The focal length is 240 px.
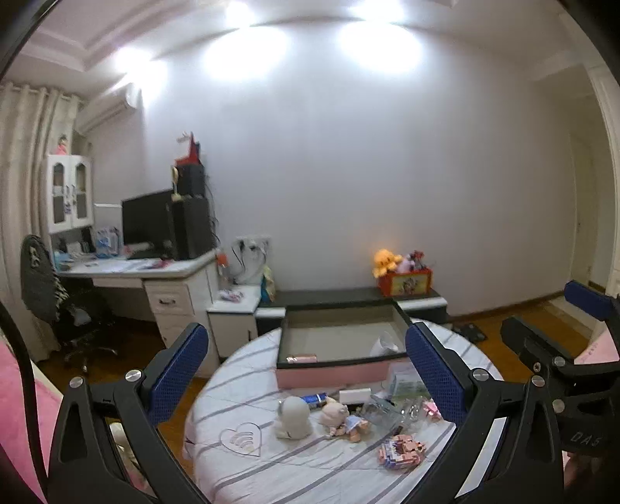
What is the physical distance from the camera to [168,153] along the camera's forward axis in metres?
1.439

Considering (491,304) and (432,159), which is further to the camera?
(491,304)

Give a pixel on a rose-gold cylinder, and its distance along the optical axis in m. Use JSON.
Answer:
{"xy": [302, 358], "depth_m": 0.383}

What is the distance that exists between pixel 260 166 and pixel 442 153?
1.259m

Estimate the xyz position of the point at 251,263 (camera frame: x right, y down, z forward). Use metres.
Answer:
(-0.352, 0.055, 1.570)

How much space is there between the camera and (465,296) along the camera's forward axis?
157.9cm

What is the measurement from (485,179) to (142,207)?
2544 mm

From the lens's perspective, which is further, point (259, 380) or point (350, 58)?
point (350, 58)

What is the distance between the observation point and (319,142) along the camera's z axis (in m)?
1.398

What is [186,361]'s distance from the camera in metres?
0.082

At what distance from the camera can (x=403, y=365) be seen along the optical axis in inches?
12.56

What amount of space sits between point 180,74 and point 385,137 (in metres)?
1.661

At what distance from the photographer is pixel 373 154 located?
139.8 cm

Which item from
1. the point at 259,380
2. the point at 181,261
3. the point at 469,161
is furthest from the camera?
the point at 469,161

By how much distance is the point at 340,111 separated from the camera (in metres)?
1.346

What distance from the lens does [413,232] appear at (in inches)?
58.77

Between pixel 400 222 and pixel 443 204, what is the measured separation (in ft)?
1.202

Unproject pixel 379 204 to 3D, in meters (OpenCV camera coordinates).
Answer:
(0.485, -0.326, 1.465)
